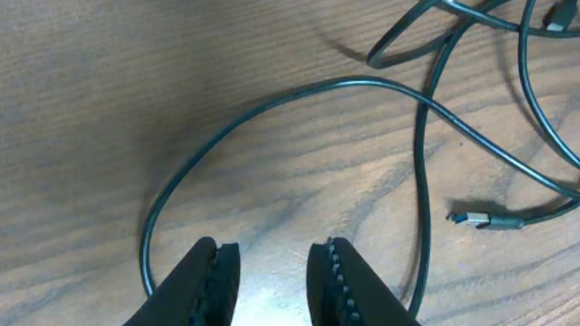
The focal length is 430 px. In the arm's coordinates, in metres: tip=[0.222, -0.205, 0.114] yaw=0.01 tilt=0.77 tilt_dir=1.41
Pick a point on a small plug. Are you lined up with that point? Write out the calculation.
Small plug: pixel (478, 219)
Where the gripper would land, going straight down: (232, 252)
Error right in the picture ≈ 0.132 m
Error up in the picture ≈ 0.017 m
Picture right, in the arm's axes = (cos(yaw), sin(yaw)) = (cos(0.01), sin(0.01)) = (1.000, 0.010)
Picture up, in the arm's axes = (-sin(yaw), cos(yaw)) = (-0.010, 1.000)
Move = error right × picture right + error up × picture up = 0.132 × (1.000, 0.010) + 0.017 × (-0.010, 1.000) = (0.132, 0.018) m
New position = tip + move = (0.222, -0.205) + (0.132, 0.018) = (0.354, -0.187) m
Distance to move = √(0.132² + 0.018²) = 0.133 m
Lined up (within 0.02 m)? 0.133 ≥ 0.02, so no
